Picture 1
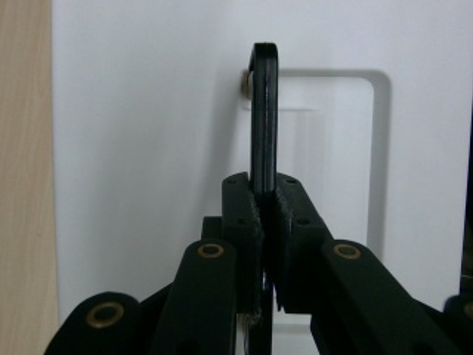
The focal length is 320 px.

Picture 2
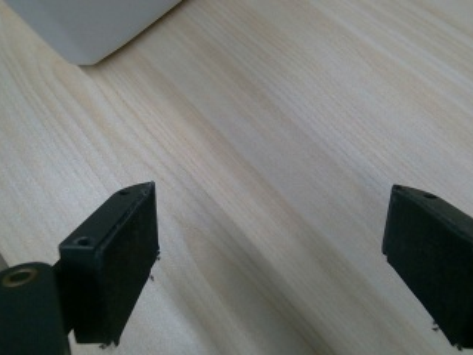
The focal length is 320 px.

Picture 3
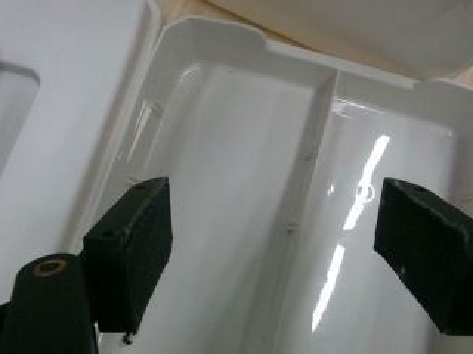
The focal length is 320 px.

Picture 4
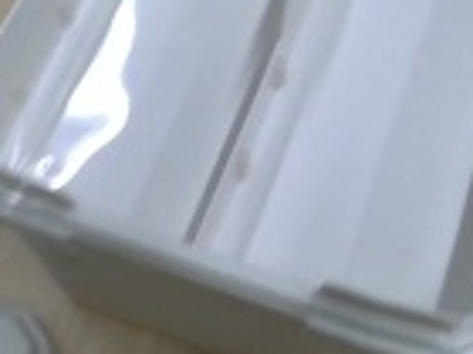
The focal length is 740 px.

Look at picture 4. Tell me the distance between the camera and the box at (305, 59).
Roughly 36.5 cm.
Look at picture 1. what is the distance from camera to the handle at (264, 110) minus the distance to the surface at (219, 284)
by 3.0 cm
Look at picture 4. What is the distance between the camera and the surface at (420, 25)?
Its depth is about 37.5 cm.
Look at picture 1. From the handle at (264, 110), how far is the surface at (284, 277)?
Around 4.7 cm.
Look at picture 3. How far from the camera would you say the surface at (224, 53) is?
Depth: 16.7 cm.
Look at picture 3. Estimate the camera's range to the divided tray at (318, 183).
16.4 cm or so.
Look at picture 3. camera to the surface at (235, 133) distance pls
About 16.9 cm.
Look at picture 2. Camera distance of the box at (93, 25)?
Close to 13.8 cm.
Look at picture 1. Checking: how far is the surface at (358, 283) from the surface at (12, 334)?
Straight line: 44.2 cm.
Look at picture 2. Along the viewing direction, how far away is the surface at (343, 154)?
I'd say 14.2 cm.
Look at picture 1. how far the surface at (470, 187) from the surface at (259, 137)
About 40.8 cm.
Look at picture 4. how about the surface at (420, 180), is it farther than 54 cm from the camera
No.
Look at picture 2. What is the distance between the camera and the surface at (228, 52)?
It's roughly 15.9 cm from the lens.
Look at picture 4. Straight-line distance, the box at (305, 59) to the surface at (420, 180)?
I get 8.1 cm.
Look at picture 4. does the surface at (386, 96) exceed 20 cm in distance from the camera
Yes.
